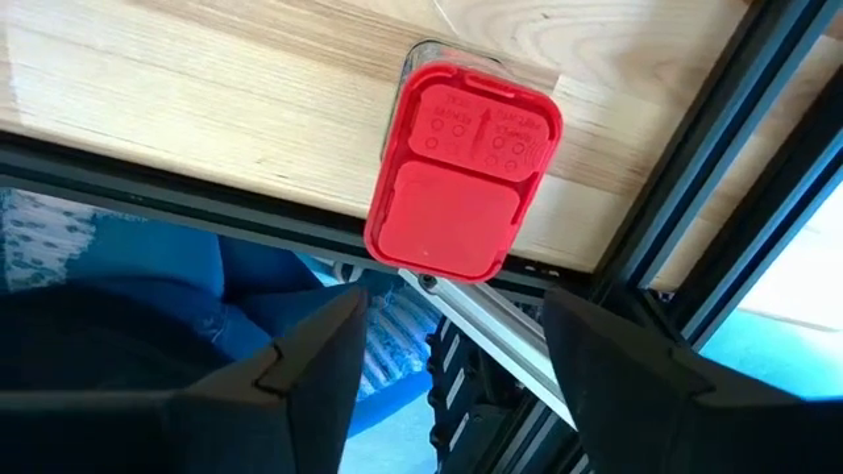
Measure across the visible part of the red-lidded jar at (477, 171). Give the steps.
Real size ~ 4.8 cm
Endpoints: (384, 145), (538, 188)
Apparent size = sqrt((538 - 384)**2 + (188 - 145)**2) = 160 px
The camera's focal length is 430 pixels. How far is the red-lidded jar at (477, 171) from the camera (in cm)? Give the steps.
Distance = focal length * real size / apparent size = 430 * 4.8 / 160 = 12.9 cm
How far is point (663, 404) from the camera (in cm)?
6.3
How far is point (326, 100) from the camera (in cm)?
19.5
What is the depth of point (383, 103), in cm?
19.6
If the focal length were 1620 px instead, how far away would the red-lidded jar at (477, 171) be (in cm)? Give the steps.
Distance = focal length * real size / apparent size = 1620 * 4.8 / 160 = 48.6 cm
